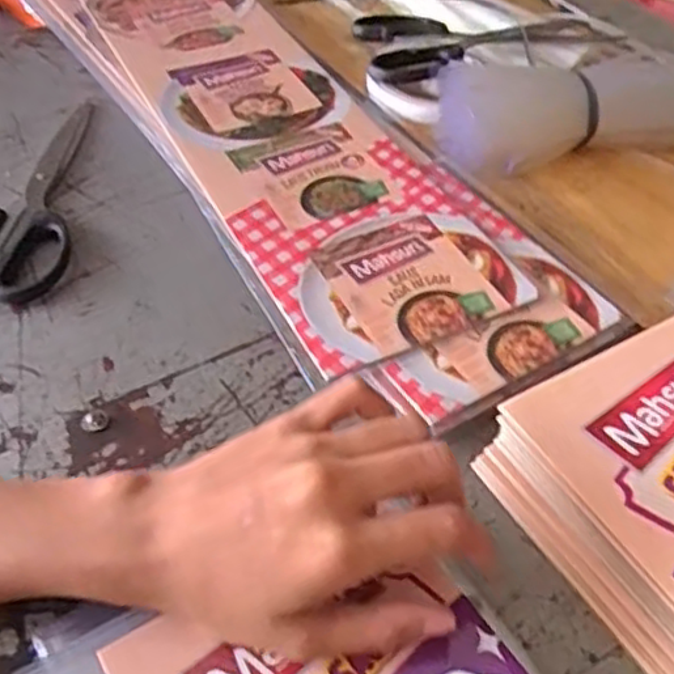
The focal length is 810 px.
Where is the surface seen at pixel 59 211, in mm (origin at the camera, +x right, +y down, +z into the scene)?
(-162, -74, 484)

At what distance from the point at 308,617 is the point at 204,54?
44.1 centimetres

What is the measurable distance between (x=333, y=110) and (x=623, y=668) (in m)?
0.38

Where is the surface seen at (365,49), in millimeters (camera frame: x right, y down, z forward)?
(21, -212, 596)

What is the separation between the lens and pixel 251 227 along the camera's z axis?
1.479 feet

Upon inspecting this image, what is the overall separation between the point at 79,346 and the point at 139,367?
0.117ft

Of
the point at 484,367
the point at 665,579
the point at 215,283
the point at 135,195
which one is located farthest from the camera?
the point at 135,195

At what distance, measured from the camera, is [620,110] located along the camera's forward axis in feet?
1.71

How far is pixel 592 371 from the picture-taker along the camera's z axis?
36.3cm

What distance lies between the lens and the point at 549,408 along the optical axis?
348 mm

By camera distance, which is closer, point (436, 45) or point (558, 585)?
point (558, 585)

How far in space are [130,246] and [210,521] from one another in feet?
0.75

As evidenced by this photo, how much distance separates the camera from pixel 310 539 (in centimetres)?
26.8

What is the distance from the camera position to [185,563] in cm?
28.5

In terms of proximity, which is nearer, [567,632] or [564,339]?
[567,632]

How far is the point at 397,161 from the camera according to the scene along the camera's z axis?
0.49 metres

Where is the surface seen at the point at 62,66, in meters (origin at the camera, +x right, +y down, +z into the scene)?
(-0.203, -0.201, 0.612)

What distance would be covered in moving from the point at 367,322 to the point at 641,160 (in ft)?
0.76

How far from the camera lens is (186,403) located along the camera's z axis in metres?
0.39

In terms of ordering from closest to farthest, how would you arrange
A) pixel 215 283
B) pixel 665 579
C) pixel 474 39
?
pixel 665 579 → pixel 215 283 → pixel 474 39

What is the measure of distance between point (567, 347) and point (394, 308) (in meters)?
0.09

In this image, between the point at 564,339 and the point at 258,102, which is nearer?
the point at 564,339

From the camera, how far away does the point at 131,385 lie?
1.294 feet
